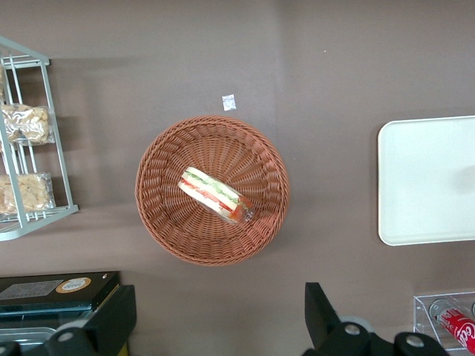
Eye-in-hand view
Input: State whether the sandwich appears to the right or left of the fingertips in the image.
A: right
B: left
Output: B
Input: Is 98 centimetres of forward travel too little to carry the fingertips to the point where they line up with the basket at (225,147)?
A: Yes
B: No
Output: B
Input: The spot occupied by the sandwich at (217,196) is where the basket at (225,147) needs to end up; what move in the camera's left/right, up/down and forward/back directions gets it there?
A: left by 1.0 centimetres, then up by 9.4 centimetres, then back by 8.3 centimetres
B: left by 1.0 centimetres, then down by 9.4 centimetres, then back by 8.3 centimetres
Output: B
